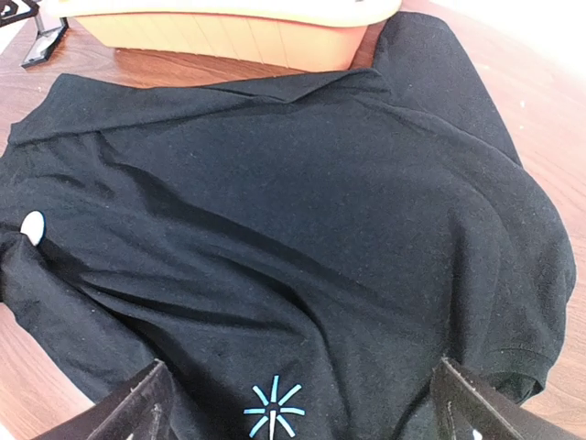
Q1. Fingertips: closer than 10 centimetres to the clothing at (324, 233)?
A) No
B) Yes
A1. A

